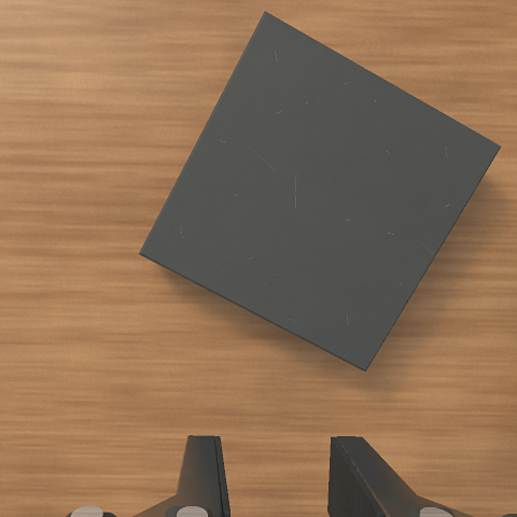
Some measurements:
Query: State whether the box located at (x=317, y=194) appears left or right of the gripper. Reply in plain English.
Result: Right!
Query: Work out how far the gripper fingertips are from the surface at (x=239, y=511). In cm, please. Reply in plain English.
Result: I estimate 10.3 centimetres.
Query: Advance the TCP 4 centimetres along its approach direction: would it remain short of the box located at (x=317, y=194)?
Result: yes
